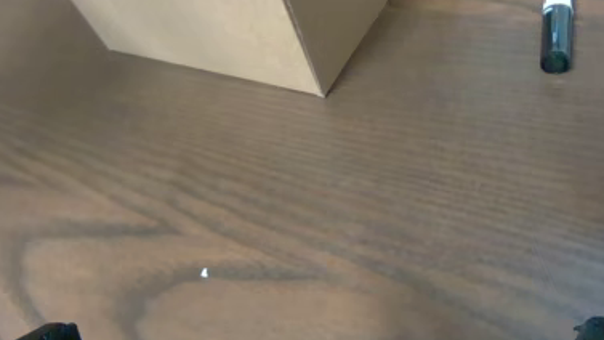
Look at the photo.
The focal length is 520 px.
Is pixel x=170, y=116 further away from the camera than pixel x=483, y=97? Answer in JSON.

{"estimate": true}

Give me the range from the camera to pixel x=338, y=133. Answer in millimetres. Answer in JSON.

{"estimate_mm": 280}

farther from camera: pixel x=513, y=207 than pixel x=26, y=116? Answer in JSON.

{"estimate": false}

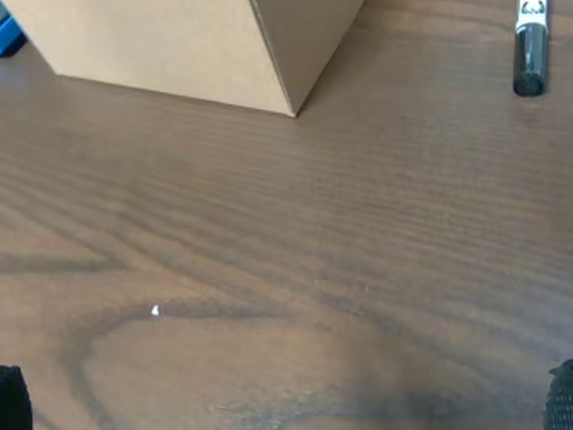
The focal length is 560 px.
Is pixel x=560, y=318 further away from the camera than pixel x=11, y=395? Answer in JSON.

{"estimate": true}

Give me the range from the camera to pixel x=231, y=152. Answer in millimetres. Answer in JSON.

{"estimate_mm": 295}

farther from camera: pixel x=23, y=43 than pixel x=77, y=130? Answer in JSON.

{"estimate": true}

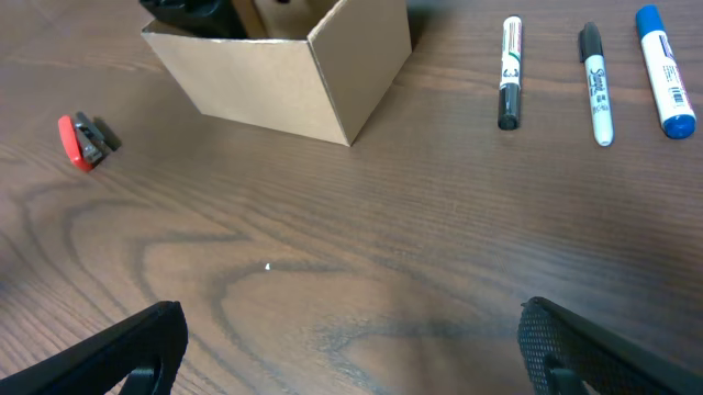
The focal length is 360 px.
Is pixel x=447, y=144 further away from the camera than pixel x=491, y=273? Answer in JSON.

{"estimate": true}

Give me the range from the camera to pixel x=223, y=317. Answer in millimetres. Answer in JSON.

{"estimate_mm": 236}

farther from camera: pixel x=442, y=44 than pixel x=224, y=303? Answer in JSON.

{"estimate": true}

